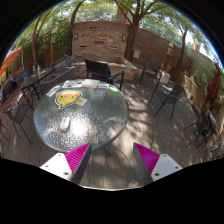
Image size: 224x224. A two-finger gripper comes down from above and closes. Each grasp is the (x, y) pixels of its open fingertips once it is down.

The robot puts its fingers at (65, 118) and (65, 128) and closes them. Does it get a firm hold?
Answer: No

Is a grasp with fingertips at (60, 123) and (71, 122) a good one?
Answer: Yes

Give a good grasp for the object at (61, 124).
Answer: [[59, 123], [71, 123]]

